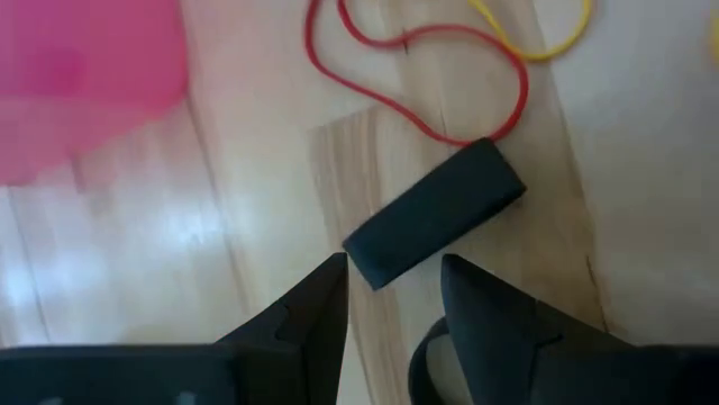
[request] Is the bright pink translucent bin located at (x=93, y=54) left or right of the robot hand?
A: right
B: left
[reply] B
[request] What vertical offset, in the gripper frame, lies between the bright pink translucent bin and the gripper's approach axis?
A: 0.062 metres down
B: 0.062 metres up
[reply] B
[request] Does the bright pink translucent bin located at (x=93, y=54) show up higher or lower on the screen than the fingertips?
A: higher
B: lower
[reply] A
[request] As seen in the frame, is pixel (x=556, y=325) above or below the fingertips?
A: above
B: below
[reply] B
